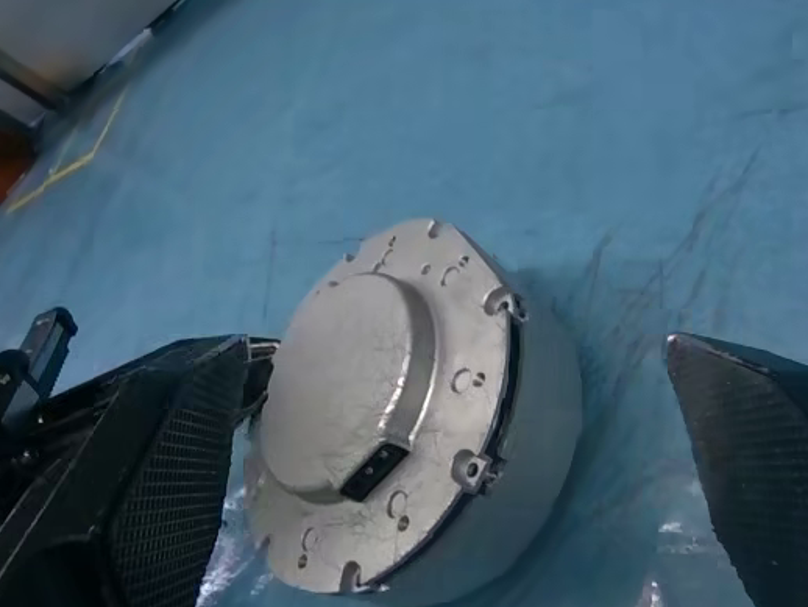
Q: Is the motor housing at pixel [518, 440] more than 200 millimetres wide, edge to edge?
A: No.
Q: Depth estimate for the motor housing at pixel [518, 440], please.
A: 13.9 centimetres.
